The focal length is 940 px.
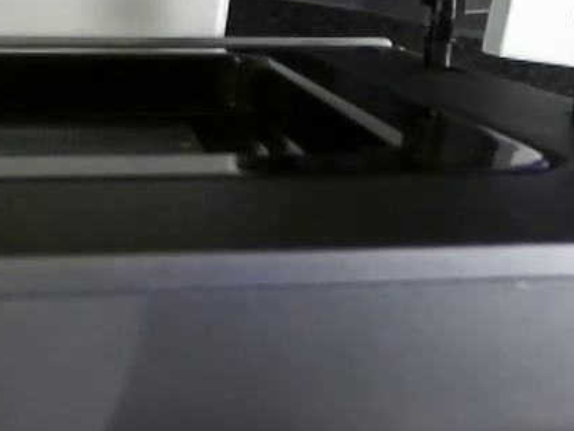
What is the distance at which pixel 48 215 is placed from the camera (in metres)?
0.105

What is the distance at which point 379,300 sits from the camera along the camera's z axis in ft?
0.331

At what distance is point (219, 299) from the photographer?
9.7cm

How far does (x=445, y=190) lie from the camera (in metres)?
0.122

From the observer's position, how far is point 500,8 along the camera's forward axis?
0.532 meters

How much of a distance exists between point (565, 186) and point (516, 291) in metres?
0.029

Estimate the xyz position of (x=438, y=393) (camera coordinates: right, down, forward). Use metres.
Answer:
(0.017, 0.020, 0.106)

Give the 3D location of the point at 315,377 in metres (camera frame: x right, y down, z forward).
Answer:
(0.003, 0.018, 0.102)

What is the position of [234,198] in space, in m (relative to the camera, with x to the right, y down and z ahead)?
(-0.006, -0.002, 0.114)

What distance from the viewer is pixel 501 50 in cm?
52.9

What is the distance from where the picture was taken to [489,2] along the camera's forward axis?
56.6 cm

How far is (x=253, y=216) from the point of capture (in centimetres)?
10.8

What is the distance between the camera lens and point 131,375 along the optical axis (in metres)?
0.098
